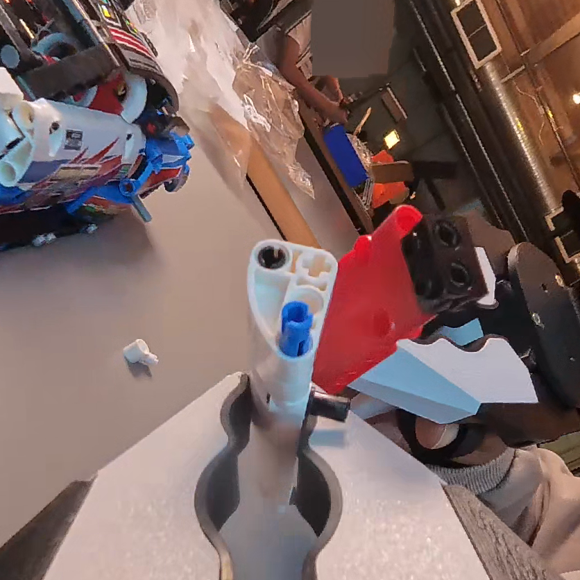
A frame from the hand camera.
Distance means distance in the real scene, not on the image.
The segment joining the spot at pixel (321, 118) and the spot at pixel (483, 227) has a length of 2973 mm.
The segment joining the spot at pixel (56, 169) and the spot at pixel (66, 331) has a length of 55 mm.
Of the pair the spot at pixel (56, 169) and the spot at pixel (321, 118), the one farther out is the spot at pixel (321, 118).
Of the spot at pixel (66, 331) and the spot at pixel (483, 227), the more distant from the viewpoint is the spot at pixel (483, 227).
